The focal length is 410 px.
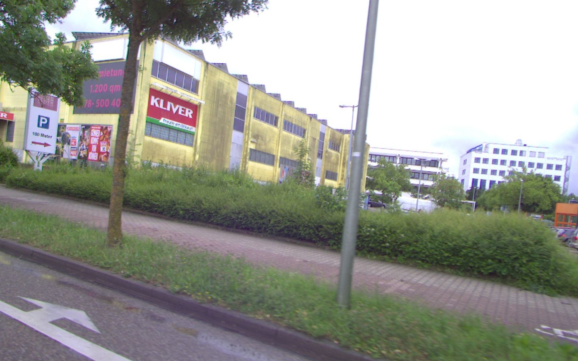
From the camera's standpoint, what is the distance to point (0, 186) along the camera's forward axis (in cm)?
2011

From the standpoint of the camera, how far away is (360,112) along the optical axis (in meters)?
5.47

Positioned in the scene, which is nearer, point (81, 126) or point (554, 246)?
point (554, 246)

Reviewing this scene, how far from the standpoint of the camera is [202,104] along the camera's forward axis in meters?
36.1

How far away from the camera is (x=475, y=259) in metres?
9.74

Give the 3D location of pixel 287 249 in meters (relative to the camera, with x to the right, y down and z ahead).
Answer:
(-0.03, 1.71, 10.34)

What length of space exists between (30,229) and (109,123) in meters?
26.1

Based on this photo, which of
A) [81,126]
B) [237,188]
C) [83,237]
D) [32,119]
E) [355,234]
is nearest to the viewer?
[355,234]

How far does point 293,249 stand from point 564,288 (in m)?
6.01

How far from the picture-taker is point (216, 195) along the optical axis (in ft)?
46.2

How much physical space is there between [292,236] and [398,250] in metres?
3.08

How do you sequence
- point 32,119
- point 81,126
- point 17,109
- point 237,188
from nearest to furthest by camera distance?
1. point 237,188
2. point 32,119
3. point 81,126
4. point 17,109

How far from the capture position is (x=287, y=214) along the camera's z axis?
12.2 meters

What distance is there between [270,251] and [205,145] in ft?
94.6

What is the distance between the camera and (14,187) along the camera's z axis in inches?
770

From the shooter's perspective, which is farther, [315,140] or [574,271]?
[315,140]

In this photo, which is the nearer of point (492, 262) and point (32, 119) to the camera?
point (492, 262)

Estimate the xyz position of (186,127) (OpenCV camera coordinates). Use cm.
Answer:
(-881, -438, 3494)

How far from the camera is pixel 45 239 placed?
7.47 meters

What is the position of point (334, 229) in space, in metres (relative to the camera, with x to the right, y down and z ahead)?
(1.25, 1.33, 11.43)

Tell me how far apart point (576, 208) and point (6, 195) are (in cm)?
6915

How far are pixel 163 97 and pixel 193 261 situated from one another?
28.4 m

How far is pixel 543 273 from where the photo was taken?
907 centimetres
